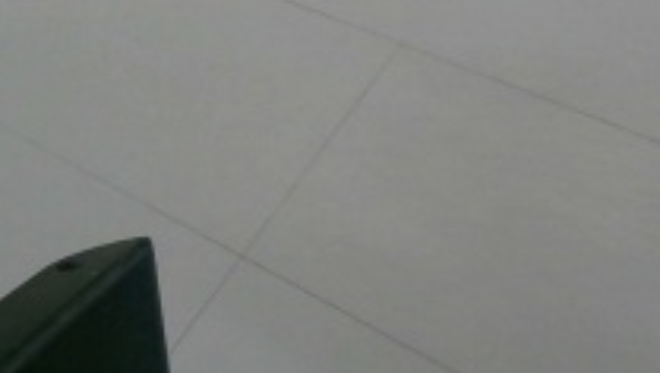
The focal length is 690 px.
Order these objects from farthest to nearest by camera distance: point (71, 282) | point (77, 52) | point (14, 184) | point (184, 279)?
1. point (77, 52)
2. point (14, 184)
3. point (184, 279)
4. point (71, 282)

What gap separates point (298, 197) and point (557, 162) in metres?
0.082

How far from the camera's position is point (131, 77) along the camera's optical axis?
0.263 metres

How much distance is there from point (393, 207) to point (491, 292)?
4.1 centimetres

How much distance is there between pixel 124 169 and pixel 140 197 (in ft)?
0.045

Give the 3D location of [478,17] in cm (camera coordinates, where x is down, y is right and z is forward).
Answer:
(-6.0, 5.3, 24.3)

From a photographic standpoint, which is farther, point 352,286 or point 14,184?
point 14,184

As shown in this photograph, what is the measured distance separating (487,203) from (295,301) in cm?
6.4

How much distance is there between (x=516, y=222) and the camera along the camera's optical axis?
199 mm

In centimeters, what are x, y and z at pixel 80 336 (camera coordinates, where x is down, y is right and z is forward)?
(1.6, -2.5, 7.5)

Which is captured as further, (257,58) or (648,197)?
(257,58)

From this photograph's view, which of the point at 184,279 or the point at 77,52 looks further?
the point at 77,52

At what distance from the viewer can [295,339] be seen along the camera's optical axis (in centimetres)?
19.7

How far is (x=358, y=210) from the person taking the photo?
0.701ft

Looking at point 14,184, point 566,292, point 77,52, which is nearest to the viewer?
point 566,292

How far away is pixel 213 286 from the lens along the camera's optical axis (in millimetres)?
212

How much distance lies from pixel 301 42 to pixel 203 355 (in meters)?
0.116

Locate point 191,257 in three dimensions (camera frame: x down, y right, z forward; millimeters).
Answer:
(22, -42, 219)

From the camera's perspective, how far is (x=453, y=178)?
212 mm

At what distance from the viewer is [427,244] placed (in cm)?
20.2

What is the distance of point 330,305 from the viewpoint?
200 mm

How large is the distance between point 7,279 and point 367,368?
0.118 metres

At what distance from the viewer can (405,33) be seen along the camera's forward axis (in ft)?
0.807
